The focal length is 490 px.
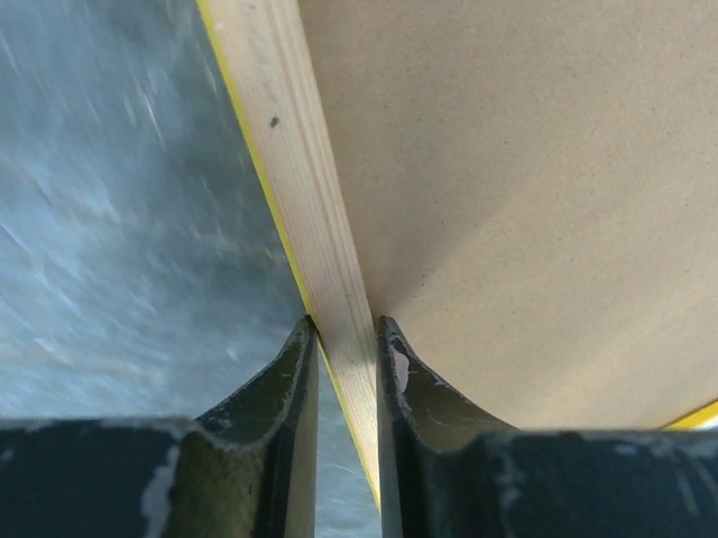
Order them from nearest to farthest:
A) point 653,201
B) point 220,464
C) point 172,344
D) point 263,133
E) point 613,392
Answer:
point 220,464, point 263,133, point 172,344, point 653,201, point 613,392

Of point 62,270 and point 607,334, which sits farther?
point 607,334

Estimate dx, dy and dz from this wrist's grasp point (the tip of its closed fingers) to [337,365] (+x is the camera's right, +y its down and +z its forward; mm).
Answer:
(-1, 2, -44)

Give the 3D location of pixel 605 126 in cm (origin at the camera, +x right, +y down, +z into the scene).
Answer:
(7.1, -4.2, 14.1)

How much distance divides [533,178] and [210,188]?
9.2 centimetres

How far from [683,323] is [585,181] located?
0.120 meters

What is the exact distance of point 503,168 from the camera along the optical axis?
0.138 metres

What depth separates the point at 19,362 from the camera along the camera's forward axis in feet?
0.406

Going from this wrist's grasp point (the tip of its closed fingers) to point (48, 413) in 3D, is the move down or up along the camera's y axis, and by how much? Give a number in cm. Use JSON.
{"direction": "down", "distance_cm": 2.2}

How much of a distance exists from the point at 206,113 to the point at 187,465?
3.57 inches

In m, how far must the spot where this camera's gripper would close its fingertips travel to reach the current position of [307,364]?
0.044

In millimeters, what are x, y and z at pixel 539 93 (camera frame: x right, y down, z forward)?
(47, -46, 127)

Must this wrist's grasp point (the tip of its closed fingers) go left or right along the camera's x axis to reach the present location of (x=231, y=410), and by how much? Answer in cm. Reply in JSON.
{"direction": "left", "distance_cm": 1.7}

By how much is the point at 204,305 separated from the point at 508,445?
11.5 cm

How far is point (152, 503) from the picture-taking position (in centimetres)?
3.0

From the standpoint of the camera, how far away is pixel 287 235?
0.121 meters

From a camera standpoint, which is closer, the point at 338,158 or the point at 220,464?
the point at 220,464

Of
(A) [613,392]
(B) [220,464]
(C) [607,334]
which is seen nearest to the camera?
(B) [220,464]

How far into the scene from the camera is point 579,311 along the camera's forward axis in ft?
0.623

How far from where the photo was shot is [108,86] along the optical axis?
97 mm

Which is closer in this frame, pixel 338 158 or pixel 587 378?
pixel 338 158

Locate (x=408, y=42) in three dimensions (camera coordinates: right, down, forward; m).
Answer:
(0.011, -0.051, 0.109)

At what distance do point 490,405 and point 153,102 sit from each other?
0.175 metres

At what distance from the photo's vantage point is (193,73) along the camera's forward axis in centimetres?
10.1

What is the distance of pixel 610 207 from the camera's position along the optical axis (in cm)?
16.1

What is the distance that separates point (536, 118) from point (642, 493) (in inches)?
4.67

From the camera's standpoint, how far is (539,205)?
5.92 inches
